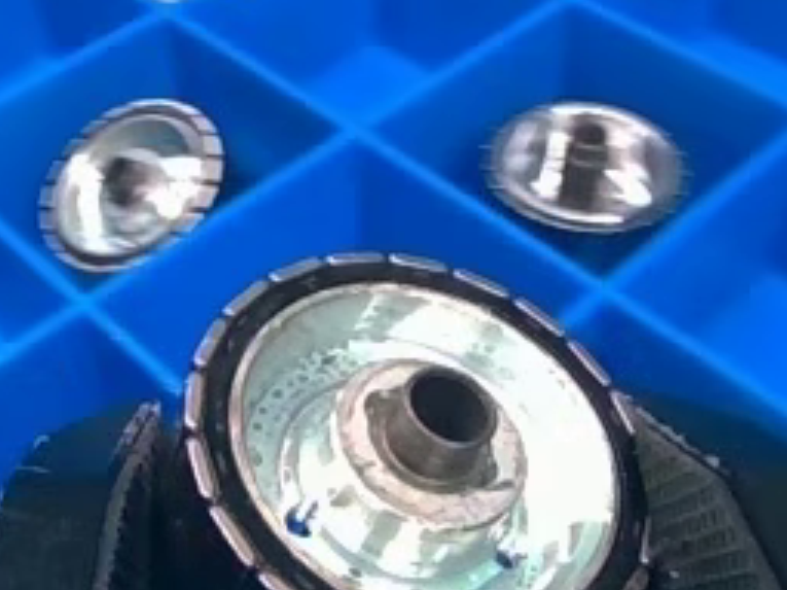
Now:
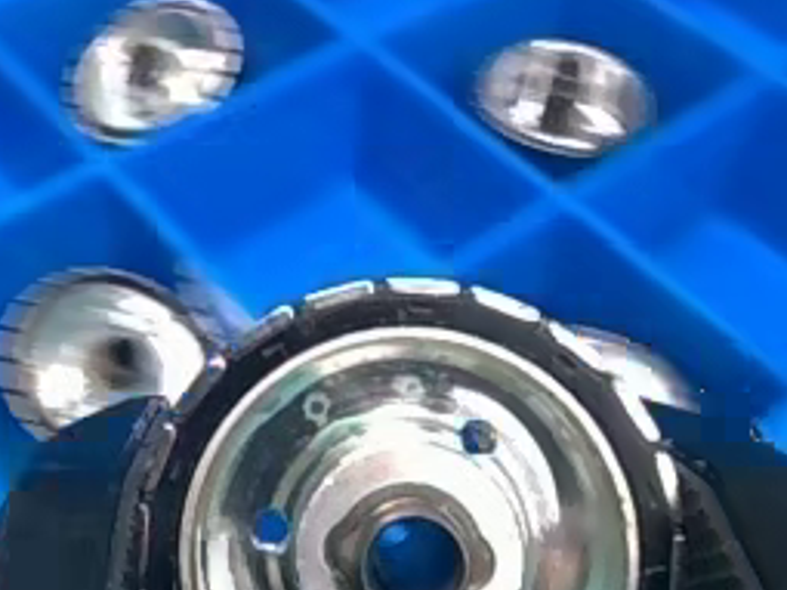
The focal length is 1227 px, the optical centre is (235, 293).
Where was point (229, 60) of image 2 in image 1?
[209, 166]
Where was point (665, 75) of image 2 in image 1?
[694, 131]
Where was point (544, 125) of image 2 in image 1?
[565, 198]
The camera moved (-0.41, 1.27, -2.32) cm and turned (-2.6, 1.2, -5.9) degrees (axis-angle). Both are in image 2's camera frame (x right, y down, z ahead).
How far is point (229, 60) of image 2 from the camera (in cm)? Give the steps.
In image 1: (209, 166)
Lens distortion: small
Without the rotation = (209, 166) rotated by (2.6, -1.2, 5.9) degrees = (199, 106)
Shift in y = 106 - 60 = 46 px
Pixels from centre = 106 - 293 = -187 px
Depth = (focal length · move down - pixels from centre · move ahead) / shift = (1227 · 1.27 - (-187) · (-2.32)) / 46 = (1558.29 - 433.84) / 46 = 1124.45 / 46 = 24.4 cm
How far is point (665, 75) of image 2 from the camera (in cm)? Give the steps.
In image 1: (694, 131)
Lens distortion: small
Without the rotation = (694, 131) rotated by (2.6, -1.2, 5.9) degrees = (685, 122)
Shift in y = 122 - 75 = 47 px
Pixels from centre = 122 - 293 = -171 px
Depth = (focal length · move down - pixels from centre · move ahead) / shift = (1227 · 1.27 - (-171) · (-2.32)) / 47 = (1558.29 - 396.72) / 47 = 1161.57 / 47 = 24.7 cm
